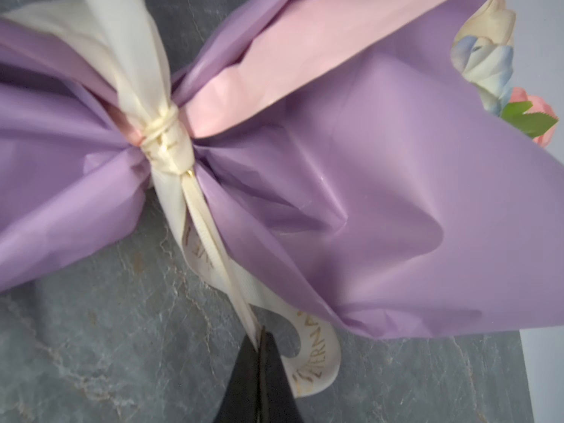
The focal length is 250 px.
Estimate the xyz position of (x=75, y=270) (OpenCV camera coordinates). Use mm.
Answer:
(-94, 25, 107)

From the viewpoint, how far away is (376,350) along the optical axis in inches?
8.80

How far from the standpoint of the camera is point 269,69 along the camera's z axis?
81 mm

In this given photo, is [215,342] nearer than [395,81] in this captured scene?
No

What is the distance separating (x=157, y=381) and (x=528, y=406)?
20.74 inches

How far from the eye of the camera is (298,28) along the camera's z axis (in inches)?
3.18

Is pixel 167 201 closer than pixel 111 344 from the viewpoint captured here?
Yes

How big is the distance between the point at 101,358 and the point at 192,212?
9.0 centimetres

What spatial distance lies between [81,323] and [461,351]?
0.358 metres

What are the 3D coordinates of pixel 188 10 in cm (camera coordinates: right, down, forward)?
(-5.6, -11.2, 14.3)

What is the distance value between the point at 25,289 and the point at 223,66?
0.386ft

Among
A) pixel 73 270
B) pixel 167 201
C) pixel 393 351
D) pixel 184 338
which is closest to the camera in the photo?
pixel 167 201

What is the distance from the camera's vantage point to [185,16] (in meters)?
0.142

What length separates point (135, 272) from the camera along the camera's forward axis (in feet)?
0.400

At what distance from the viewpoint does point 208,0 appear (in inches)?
5.94

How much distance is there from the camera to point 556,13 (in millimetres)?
375

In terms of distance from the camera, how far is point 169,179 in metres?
0.079
